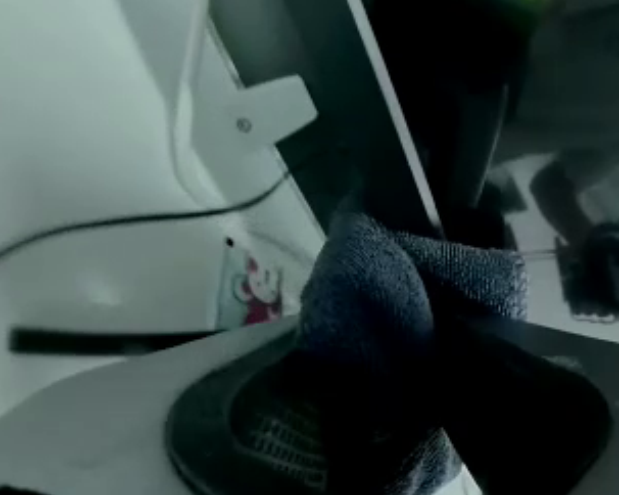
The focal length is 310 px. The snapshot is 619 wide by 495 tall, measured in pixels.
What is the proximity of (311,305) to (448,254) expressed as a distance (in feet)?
0.153

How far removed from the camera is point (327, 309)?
9.2 cm

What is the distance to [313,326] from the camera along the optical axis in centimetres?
9.3

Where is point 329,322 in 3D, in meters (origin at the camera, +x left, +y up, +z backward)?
(-0.006, -0.022, -0.092)

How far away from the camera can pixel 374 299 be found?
0.304ft

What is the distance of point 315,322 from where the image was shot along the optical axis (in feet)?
0.304

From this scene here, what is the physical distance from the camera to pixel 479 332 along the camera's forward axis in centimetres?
8.4

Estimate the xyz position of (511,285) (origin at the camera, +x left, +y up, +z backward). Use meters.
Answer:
(-0.067, -0.016, -0.093)

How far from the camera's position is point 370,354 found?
0.094 metres

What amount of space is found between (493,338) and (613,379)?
34 mm

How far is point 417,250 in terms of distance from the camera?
99 mm

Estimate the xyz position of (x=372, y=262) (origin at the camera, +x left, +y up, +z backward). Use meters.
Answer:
(-0.019, -0.005, -0.095)

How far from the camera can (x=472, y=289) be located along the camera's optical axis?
95 mm

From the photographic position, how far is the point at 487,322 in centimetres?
8.9
